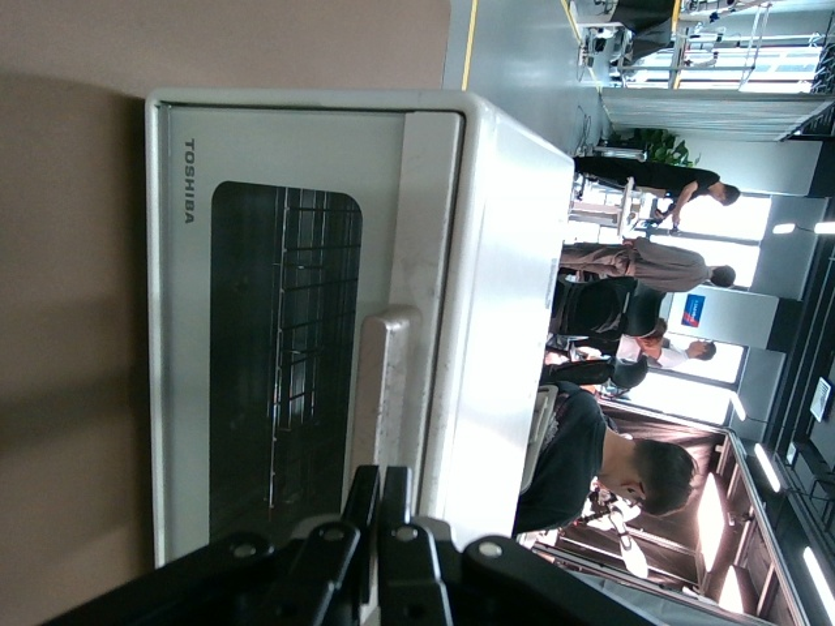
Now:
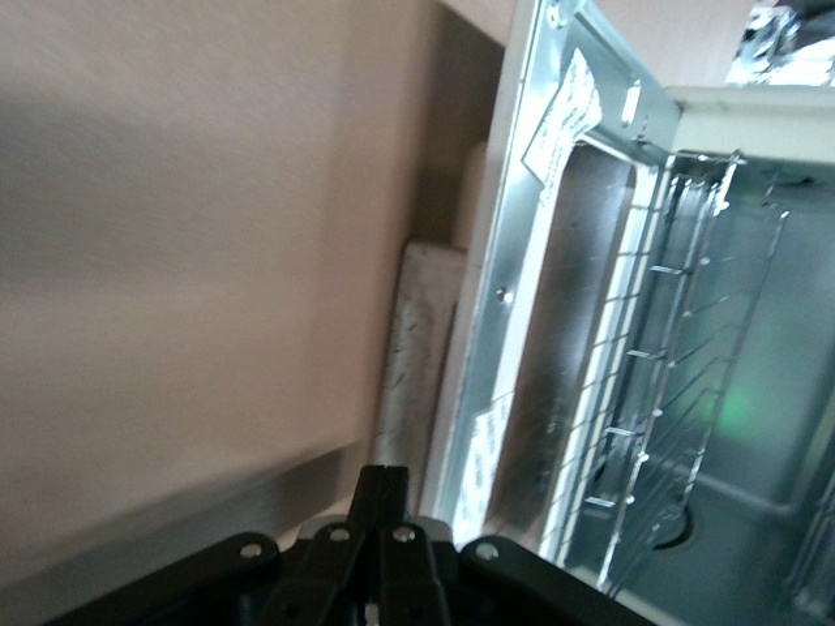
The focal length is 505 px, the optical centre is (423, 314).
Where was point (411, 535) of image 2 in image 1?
on the gripper
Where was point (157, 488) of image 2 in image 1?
out of view
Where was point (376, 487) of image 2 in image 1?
on the gripper
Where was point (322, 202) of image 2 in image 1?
out of view
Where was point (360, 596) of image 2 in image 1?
on the gripper
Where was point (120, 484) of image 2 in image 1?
out of view
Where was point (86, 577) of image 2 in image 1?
out of view
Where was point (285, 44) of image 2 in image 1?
out of view
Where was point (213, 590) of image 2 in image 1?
on the gripper
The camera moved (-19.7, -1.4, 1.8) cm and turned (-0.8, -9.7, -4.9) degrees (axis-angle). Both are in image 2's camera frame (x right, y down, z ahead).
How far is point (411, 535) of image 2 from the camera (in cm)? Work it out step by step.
In image 1: it moves with the camera, so can't triangulate
Depth ≈ 10.6 cm
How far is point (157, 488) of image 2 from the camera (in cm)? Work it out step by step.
In image 1: out of view, so can't triangulate
Depth ≈ 11.3 cm
